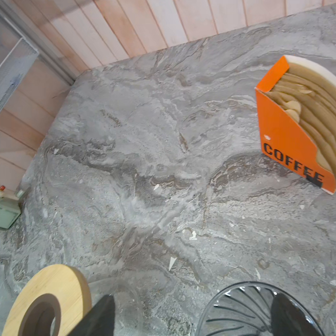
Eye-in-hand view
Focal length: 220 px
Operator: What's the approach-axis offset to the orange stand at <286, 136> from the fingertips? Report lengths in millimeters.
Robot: In the pointing direction, the distance still to close between the jaws and the orange stand at <286, 136> is 187 millimeters.
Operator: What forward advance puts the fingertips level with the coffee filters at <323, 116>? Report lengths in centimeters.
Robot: Measured along the approach axis, the fingertips are short of the coffee filters at <323, 116> by 17.5 centimeters.
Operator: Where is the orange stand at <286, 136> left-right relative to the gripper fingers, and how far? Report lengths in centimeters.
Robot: The side offset from the fingertips to the orange stand at <286, 136> works out to 11.4 centimeters to the right.
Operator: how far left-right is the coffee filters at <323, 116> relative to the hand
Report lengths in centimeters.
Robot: The left-right offset of the coffee filters at <323, 116> with respect to the end effector is 14.5 centimeters to the right.
